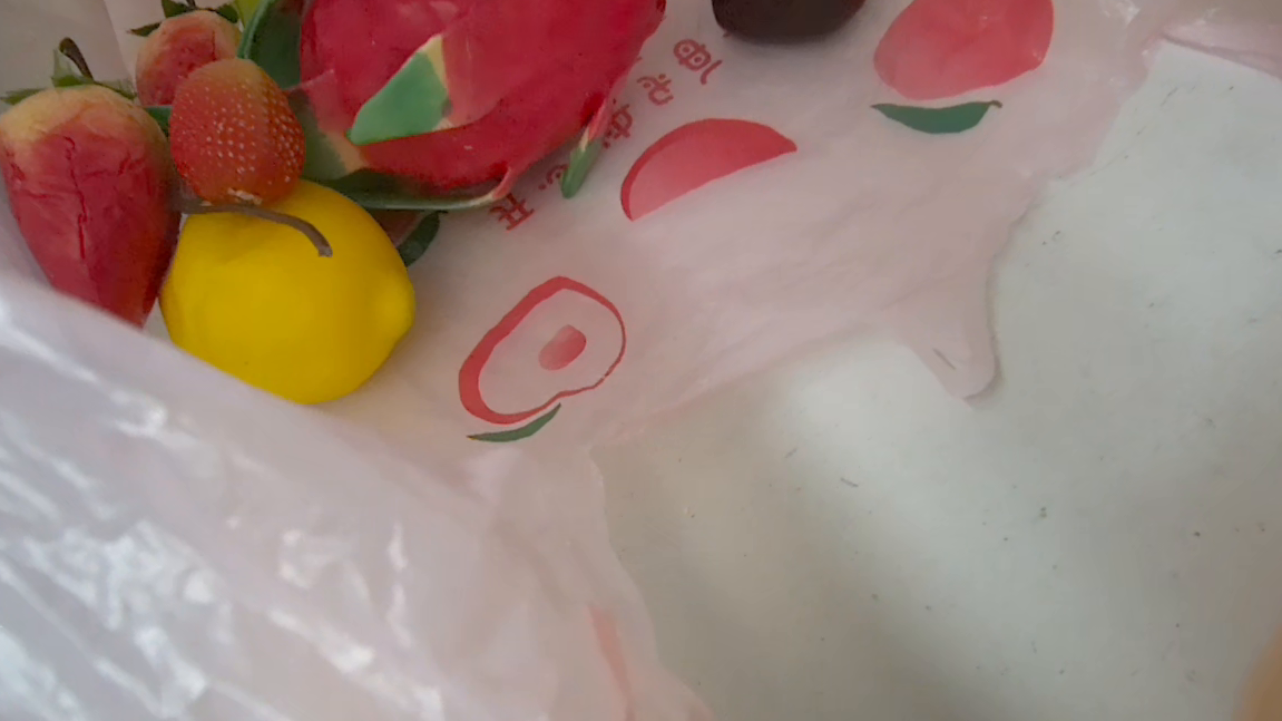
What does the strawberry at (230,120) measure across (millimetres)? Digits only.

35

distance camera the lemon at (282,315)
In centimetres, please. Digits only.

22.3

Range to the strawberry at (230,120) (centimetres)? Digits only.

20.3

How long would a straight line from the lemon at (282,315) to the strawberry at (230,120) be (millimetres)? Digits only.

50

